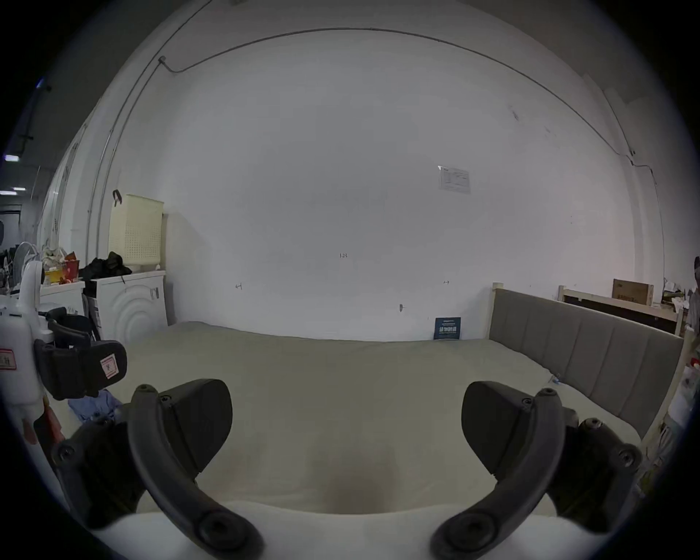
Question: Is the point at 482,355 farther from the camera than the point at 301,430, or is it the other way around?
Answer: point at 482,355

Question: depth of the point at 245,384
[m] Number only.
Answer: 0.599

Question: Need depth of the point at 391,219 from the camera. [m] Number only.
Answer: 1.118

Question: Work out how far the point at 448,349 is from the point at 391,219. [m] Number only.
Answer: 0.767

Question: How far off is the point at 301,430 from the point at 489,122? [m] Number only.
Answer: 2.070

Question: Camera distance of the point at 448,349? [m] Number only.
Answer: 0.959

